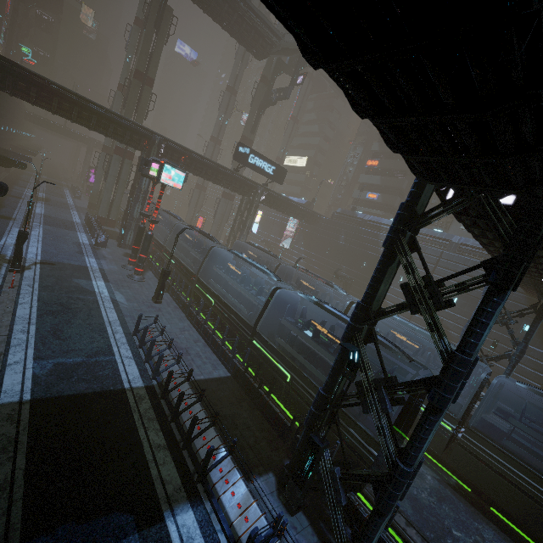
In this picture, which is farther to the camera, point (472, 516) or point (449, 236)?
point (449, 236)

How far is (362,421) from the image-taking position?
466 inches

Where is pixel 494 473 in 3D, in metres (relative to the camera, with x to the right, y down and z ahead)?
(10.04, 9.12, 12.23)

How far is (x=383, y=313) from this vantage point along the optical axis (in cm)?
745

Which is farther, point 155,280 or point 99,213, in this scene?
point 99,213

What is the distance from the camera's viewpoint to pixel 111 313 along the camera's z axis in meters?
15.5

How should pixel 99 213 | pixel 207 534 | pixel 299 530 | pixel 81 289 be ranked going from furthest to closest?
pixel 99 213
pixel 81 289
pixel 299 530
pixel 207 534

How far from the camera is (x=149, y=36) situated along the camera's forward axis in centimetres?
3153

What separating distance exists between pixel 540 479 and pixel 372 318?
37.9 feet

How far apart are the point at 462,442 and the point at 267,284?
56.3 feet

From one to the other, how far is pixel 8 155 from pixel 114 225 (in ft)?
50.7

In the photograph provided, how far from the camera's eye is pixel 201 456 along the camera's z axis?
8609 millimetres

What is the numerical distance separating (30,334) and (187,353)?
21.8ft

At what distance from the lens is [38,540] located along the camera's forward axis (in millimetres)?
5750

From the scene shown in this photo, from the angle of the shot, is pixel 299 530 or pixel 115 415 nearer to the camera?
pixel 299 530

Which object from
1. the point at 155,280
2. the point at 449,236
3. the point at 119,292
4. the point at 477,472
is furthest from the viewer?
the point at 449,236

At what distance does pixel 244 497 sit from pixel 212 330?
34.4 feet

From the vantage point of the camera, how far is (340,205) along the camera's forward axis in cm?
5588

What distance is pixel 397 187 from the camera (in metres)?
46.2

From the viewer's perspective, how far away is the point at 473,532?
11.4 metres

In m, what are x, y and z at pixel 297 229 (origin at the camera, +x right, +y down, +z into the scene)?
(4.58, -7.43, 48.03)

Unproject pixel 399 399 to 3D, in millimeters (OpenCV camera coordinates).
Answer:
(3516, 3516, 7477)

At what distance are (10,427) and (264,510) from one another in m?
7.67
